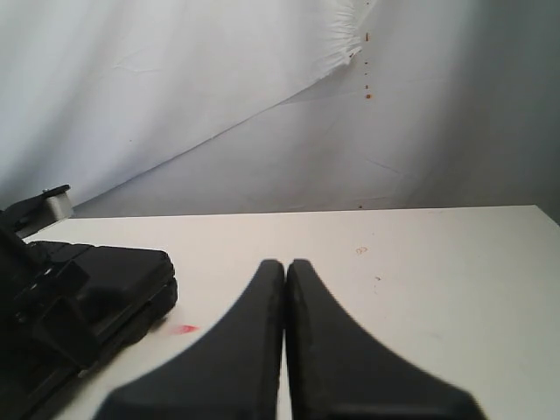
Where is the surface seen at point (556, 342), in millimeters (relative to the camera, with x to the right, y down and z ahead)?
(259, 141, 408)

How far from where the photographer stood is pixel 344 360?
67mm

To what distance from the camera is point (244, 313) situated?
85 millimetres

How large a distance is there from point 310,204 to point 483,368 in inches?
24.58

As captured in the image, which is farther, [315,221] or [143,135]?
[143,135]

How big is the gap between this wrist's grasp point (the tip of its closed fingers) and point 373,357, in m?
0.053

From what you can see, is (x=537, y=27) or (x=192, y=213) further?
(x=192, y=213)

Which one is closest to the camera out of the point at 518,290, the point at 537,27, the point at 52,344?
the point at 52,344

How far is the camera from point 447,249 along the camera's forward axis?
57.0 centimetres

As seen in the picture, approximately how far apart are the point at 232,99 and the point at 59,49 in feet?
1.131

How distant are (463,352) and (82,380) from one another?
1.149 ft

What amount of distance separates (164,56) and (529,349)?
766 millimetres

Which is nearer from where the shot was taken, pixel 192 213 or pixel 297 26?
pixel 297 26

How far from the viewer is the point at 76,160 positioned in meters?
0.945

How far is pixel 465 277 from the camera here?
0.511 m

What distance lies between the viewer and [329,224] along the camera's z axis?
655 millimetres

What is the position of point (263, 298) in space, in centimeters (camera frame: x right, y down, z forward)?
(-0.3, 2.3, 9.2)

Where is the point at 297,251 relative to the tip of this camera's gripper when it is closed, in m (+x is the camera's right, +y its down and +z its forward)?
(0.023, 0.047, 0.468)

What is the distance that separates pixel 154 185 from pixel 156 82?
0.229 metres

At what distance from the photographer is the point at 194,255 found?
1.951 ft

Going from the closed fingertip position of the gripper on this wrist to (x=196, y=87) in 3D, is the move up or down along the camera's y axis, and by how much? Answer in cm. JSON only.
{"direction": "up", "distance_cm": 24.6}

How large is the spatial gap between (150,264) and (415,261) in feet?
1.053

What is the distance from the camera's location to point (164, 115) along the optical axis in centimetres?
90.3

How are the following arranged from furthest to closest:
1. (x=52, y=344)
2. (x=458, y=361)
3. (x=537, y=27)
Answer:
1. (x=537, y=27)
2. (x=458, y=361)
3. (x=52, y=344)

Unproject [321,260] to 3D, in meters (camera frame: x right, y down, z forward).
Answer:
(0.055, 0.089, 0.563)

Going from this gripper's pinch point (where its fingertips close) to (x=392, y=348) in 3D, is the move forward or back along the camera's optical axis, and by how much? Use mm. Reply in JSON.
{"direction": "forward", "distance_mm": 291}

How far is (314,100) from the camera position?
887 millimetres
